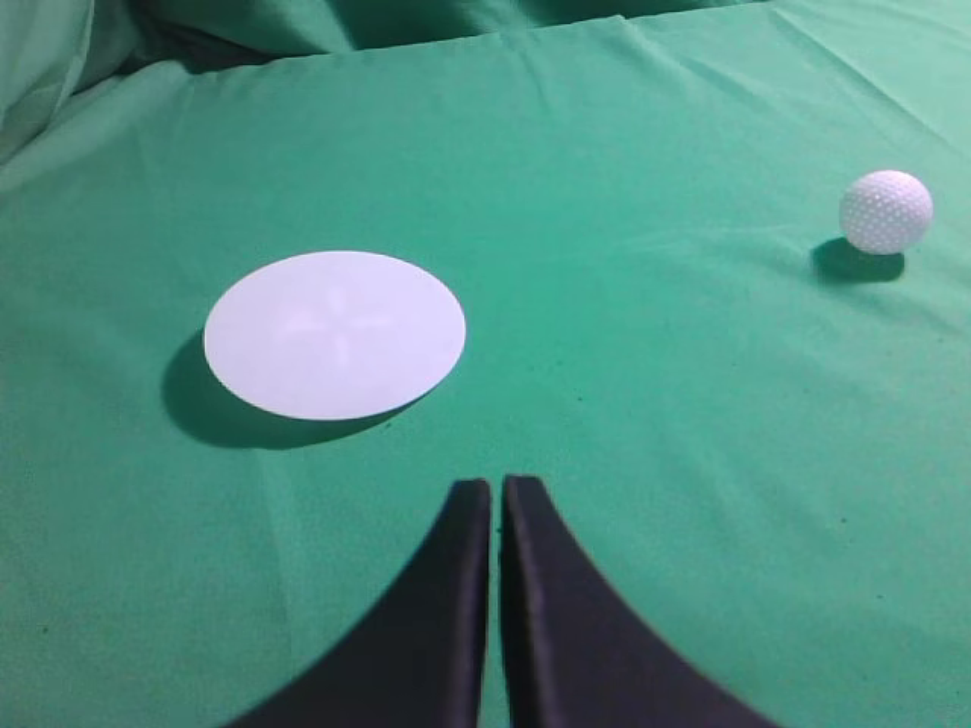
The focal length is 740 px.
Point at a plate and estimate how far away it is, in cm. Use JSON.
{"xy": [336, 332], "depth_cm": 34.4}
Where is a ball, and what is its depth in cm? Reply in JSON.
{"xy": [885, 208], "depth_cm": 34.6}
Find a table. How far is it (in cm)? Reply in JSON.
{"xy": [654, 379], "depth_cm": 31.6}
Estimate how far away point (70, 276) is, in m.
0.411
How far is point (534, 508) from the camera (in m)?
0.105
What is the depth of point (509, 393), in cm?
31.7
